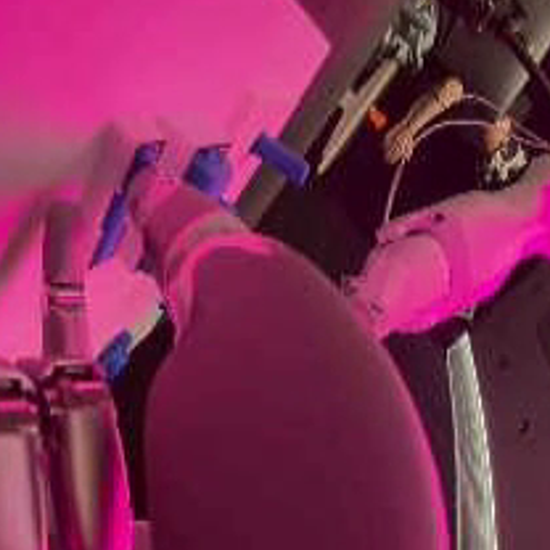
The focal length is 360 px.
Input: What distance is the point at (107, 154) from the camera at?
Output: ~114 mm
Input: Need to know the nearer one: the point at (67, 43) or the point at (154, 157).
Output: the point at (67, 43)
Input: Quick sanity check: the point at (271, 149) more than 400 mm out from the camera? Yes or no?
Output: no
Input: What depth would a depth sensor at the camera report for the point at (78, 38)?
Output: ~74 mm
